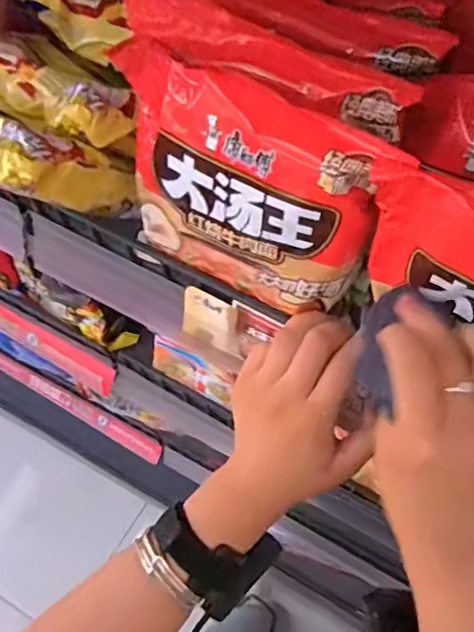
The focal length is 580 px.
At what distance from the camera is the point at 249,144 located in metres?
0.290

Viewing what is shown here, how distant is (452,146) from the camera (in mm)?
299

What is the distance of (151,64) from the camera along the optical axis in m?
0.319

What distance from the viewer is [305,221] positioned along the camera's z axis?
0.307 metres

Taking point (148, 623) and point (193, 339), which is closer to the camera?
point (148, 623)

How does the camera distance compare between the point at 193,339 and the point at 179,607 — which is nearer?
the point at 179,607

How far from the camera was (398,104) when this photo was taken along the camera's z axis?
0.287 meters

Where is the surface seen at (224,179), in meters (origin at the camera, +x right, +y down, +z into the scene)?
(-0.005, -0.071, 0.313)

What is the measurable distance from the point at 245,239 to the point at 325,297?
6.1 cm

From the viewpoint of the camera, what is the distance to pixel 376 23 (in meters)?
0.318

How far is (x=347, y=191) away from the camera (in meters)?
0.284

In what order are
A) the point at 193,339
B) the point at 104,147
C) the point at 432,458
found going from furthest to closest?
the point at 193,339 → the point at 104,147 → the point at 432,458

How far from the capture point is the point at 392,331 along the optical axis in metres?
0.282

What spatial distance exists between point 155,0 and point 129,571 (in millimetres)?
344

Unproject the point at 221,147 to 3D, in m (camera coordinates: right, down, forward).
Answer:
(-0.006, -0.084, 0.301)

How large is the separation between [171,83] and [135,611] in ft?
1.053

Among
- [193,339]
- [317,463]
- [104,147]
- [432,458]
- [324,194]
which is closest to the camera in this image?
[432,458]

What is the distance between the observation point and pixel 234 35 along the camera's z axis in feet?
1.045

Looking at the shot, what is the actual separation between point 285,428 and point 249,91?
0.620 feet

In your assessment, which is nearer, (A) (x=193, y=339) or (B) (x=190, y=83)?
(B) (x=190, y=83)

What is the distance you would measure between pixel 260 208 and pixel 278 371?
3.97 inches

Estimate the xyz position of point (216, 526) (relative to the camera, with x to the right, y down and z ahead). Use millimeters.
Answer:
(-12, 135, 362)

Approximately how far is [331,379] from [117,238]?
0.195 m
